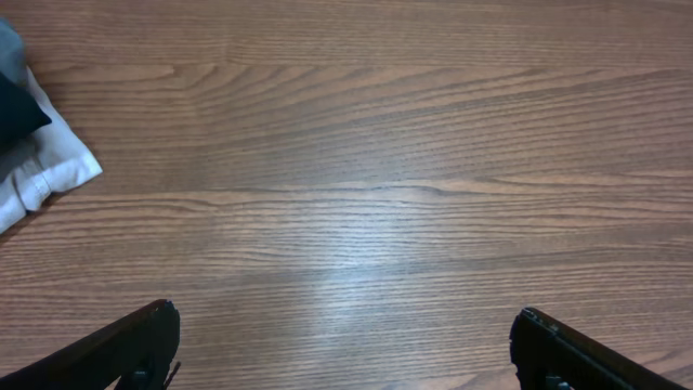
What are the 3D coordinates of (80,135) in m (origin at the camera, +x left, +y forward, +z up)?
(0.224, 0.292, 0.050)

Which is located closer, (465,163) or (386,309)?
(386,309)

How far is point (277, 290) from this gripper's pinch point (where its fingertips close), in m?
0.19

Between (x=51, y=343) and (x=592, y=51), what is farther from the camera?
(x=592, y=51)

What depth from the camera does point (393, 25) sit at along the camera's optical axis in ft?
1.19

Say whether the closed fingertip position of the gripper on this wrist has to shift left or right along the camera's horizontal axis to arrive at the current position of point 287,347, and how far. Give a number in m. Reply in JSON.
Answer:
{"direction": "left", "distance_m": 0.045}

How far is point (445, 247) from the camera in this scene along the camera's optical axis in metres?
0.30

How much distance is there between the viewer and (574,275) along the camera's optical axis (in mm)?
310

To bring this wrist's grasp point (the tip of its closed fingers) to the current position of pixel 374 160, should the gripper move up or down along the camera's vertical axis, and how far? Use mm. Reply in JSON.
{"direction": "up", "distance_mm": 65}

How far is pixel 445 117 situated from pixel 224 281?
247mm

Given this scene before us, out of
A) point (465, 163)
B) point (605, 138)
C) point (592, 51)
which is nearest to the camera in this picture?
point (465, 163)

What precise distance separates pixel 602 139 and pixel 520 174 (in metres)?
0.11

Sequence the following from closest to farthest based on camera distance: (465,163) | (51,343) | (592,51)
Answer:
1. (51,343)
2. (465,163)
3. (592,51)

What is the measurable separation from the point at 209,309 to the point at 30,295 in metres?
0.13

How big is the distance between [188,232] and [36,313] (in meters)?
0.12

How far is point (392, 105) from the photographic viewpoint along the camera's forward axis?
336mm

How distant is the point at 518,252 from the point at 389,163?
0.456 feet

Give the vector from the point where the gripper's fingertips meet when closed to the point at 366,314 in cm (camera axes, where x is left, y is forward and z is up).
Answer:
(-1.6, 18.5, -6.1)

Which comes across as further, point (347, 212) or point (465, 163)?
point (465, 163)

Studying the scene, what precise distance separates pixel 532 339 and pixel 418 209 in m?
0.23

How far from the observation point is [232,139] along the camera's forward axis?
0.31 metres

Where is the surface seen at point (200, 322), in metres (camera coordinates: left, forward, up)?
(0.111, 0.264, -0.095)

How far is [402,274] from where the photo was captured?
29.2cm

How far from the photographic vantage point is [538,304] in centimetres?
29.9

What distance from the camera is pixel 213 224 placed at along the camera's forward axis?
28.5 cm

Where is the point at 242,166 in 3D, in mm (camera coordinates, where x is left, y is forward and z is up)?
(91, 302, 25)

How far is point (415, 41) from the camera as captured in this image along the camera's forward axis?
362mm
